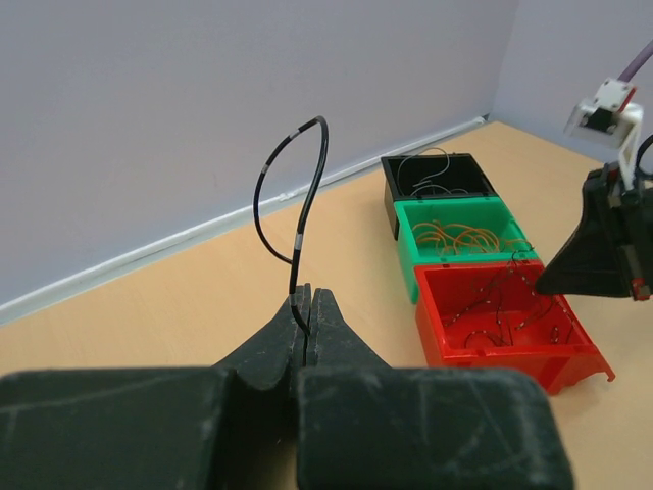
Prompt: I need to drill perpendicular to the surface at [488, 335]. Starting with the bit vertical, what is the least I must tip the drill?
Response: Roughly 3°

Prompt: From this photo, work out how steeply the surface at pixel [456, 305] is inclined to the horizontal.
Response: Roughly 86°

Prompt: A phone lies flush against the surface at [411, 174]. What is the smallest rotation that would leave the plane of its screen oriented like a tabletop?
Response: Roughly 66°

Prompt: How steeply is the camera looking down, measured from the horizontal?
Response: Roughly 41°

